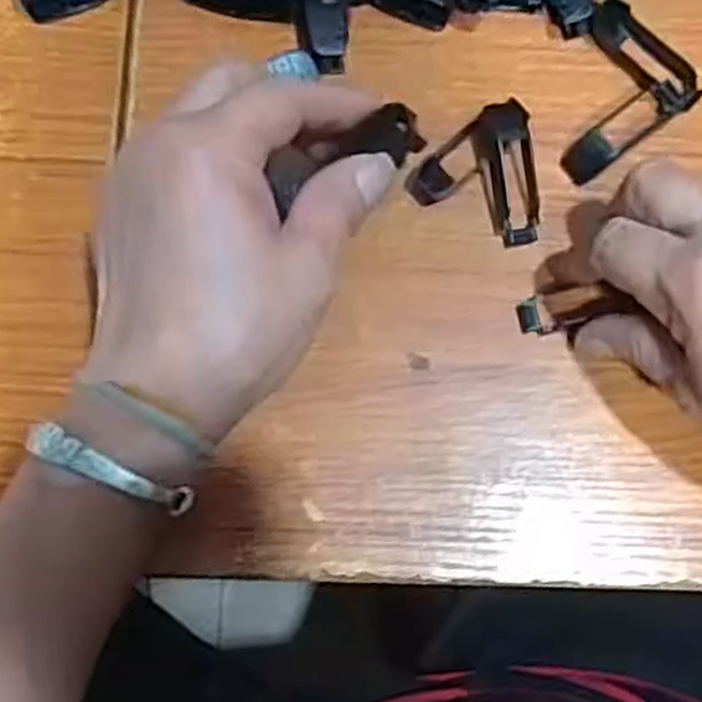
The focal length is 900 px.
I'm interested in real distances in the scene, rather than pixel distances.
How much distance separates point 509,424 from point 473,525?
0.042 m

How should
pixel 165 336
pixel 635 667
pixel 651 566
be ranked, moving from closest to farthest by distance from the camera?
1. pixel 165 336
2. pixel 651 566
3. pixel 635 667

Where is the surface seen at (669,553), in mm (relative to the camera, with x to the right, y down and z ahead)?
(125, 80, 340)

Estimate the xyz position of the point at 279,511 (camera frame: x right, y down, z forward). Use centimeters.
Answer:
(-2.7, 6.1, 34.2)

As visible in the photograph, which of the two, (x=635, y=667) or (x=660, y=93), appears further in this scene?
(x=635, y=667)

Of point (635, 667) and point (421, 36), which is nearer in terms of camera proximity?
point (421, 36)

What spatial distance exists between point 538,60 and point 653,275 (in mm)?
137

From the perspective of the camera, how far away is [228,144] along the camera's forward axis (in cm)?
27.7

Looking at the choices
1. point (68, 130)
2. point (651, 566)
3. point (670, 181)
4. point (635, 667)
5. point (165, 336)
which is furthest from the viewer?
point (635, 667)

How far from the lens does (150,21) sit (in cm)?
38.3

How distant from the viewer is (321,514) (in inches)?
13.58

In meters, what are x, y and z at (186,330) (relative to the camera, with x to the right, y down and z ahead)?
(-0.047, -0.006, 0.267)

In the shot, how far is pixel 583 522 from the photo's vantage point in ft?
1.129

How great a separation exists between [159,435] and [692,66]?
271mm

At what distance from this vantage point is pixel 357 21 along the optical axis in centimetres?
38.3

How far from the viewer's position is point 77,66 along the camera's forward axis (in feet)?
1.250

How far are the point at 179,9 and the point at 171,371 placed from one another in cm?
19.0

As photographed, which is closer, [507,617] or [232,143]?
[232,143]

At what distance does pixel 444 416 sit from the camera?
354mm

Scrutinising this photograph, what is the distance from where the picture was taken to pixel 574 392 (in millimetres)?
353

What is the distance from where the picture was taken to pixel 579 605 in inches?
18.49

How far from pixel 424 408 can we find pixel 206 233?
0.408 ft
